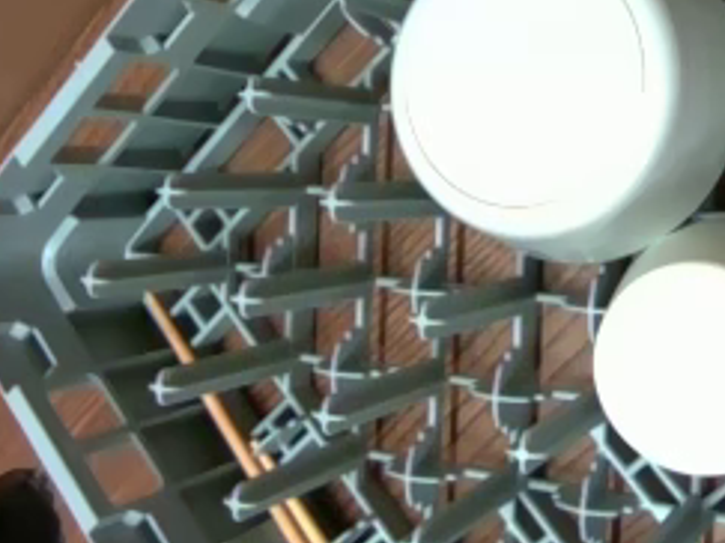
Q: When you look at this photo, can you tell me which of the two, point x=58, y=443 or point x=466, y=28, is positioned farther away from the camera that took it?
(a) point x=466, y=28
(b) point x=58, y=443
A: (b) point x=58, y=443
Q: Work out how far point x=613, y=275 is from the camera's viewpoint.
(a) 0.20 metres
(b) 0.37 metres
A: (b) 0.37 metres
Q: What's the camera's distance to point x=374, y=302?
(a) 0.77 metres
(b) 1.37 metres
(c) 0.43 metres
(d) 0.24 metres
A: (c) 0.43 metres
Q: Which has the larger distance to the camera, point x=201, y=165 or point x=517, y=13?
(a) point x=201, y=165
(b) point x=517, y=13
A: (a) point x=201, y=165
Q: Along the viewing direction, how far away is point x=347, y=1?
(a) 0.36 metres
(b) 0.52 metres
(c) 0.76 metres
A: (a) 0.36 metres
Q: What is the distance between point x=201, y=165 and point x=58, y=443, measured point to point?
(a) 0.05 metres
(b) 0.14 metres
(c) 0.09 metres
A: (b) 0.14 metres
